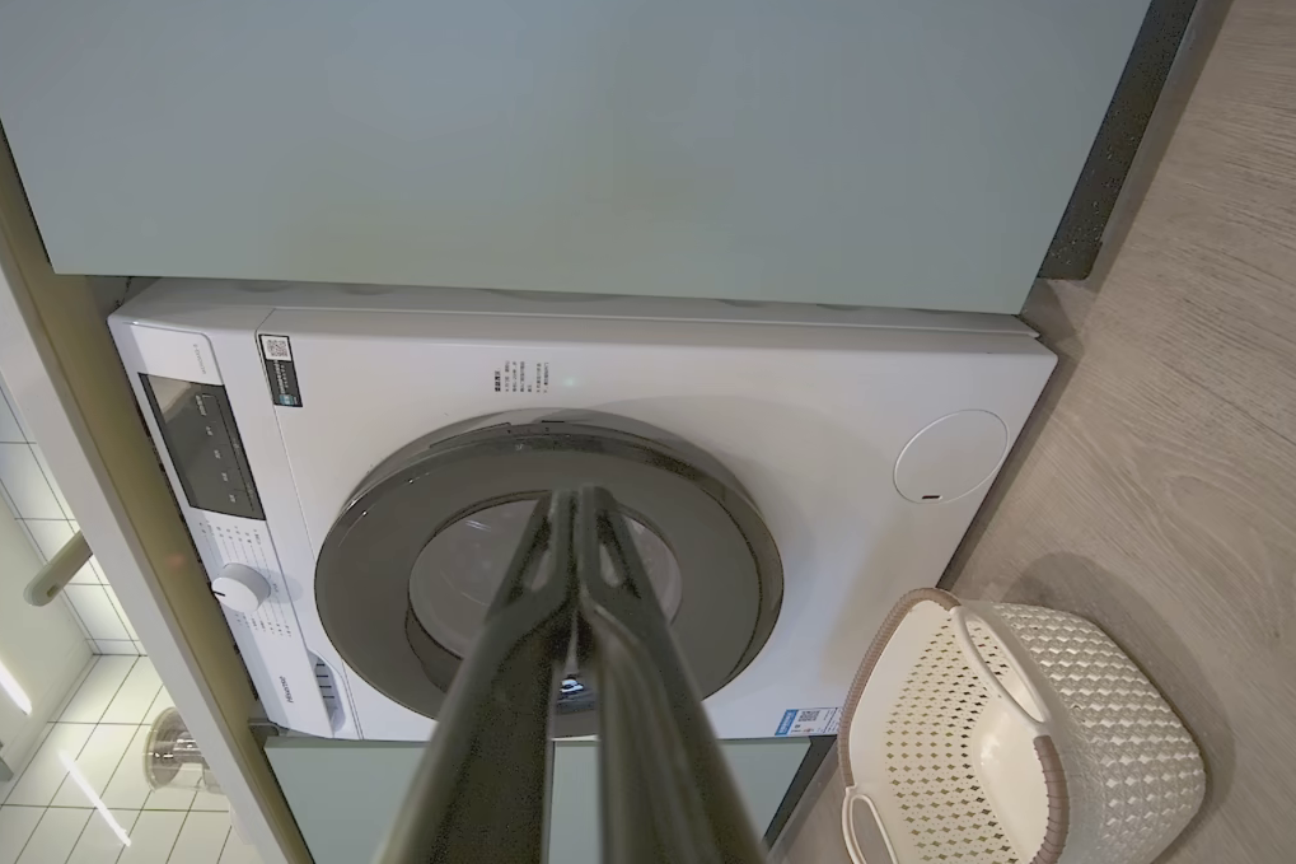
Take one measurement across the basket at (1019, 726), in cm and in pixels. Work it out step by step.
Real span ≈ 30.7 cm
Opposite edges: (842, 726), (1183, 726)
Span in pixels = 1183 - 842 = 341 px
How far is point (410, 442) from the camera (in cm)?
56.0
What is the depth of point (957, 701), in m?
0.640
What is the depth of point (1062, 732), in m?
0.409
